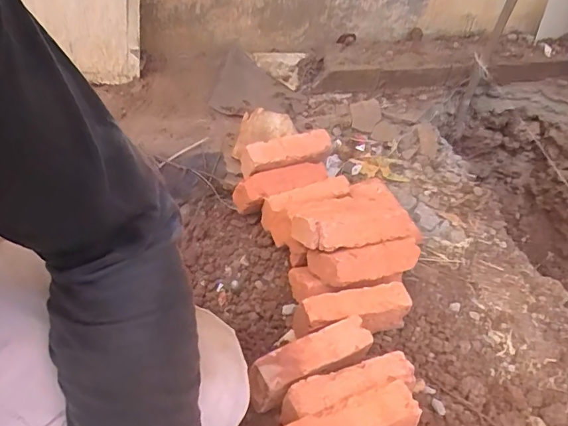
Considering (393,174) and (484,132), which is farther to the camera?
(484,132)

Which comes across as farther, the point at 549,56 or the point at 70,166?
the point at 549,56

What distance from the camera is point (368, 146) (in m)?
0.977

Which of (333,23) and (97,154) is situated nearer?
(97,154)

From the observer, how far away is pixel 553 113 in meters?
1.111

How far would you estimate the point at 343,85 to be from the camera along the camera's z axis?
0.991 m

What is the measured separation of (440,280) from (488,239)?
0.142m

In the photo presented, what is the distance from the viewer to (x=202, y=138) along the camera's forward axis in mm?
898

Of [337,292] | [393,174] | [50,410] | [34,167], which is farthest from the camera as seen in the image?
[393,174]

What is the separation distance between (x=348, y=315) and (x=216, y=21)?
27.62 inches

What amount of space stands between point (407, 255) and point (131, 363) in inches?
19.54

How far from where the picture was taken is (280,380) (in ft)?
1.790

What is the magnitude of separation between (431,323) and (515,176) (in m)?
0.670

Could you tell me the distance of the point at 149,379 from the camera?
280 mm

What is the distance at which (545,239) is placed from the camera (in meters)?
1.198

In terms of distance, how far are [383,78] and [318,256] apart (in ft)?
1.761

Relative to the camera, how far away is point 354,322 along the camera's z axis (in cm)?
61.5

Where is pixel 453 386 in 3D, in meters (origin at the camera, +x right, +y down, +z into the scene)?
(0.234, 0.239, 0.656)

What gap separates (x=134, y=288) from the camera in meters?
0.288

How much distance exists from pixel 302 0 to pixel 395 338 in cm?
68.6

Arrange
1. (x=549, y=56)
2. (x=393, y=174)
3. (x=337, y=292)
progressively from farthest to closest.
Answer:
(x=549, y=56), (x=393, y=174), (x=337, y=292)

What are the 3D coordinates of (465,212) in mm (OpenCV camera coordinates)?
(342, -1, 897)

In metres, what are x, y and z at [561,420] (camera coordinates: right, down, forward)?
(0.382, 0.285, 0.654)
